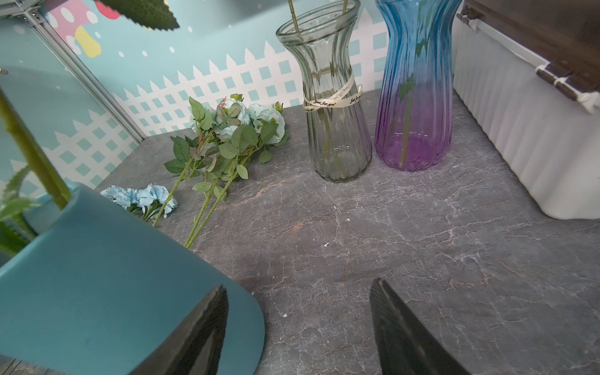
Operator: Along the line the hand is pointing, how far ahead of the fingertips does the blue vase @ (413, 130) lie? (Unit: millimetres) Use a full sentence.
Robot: The fingertips would draw level with the blue vase @ (413, 130) after a forward move of 228 millimetres.
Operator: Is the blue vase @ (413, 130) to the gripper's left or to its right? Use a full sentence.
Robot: Compared with the jaws, the blue vase @ (413, 130) is off to the right.
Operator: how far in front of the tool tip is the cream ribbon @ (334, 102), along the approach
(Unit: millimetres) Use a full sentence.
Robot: Looking down the gripper's axis, the fingertips are behind the cream ribbon @ (334, 102) by 223 millimetres.
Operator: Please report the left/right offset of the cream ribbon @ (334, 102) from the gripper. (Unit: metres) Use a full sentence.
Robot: The side offset from the fingertips to the cream ribbon @ (334, 102) works out to 0.048 metres right.
